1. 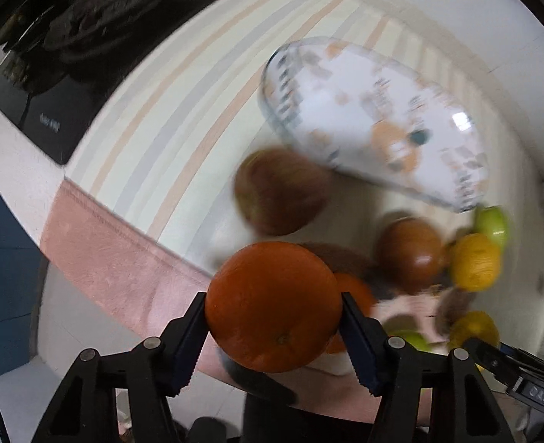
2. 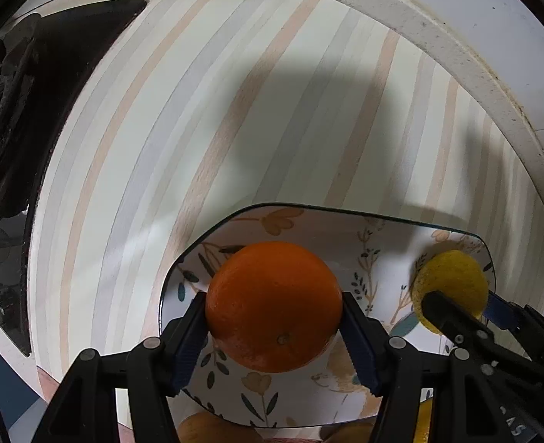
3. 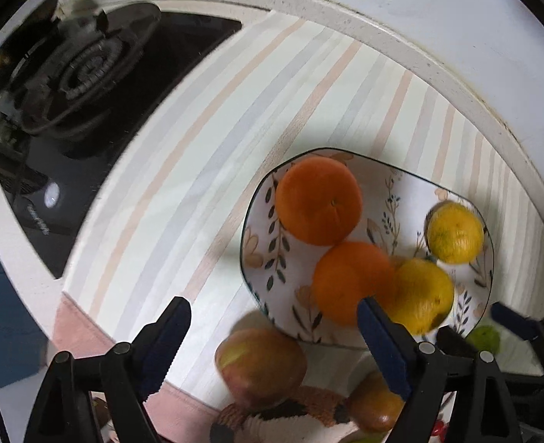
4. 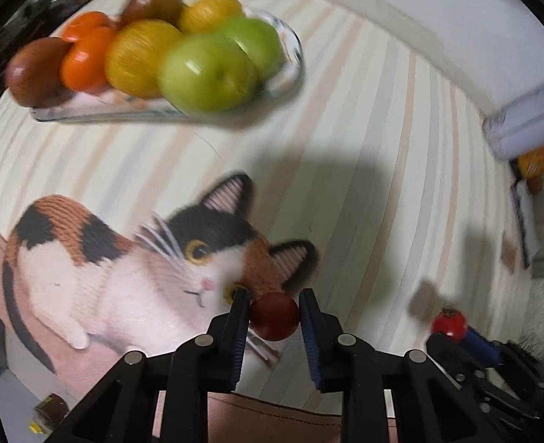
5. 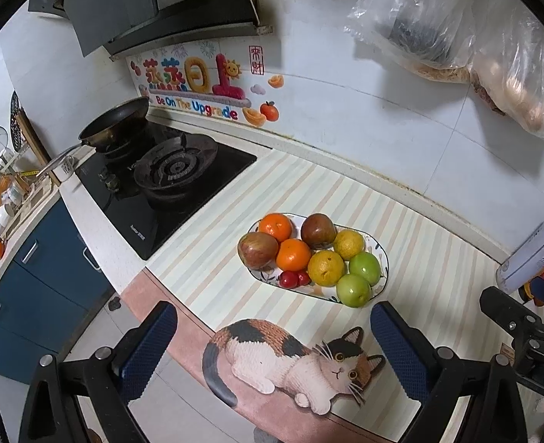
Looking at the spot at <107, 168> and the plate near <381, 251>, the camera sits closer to the plate near <381, 251>.
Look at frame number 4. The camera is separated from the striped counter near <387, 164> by 8 in.
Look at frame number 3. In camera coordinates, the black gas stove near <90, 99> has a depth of 8 in.
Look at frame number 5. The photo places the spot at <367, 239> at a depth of 17 in.
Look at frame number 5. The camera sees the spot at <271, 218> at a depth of 17 in.
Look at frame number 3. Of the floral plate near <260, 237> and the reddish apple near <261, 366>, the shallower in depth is the reddish apple.
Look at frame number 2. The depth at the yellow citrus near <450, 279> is 4 in.
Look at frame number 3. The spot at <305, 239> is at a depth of 6 in.
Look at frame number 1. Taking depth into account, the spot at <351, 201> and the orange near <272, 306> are 6 in apart.
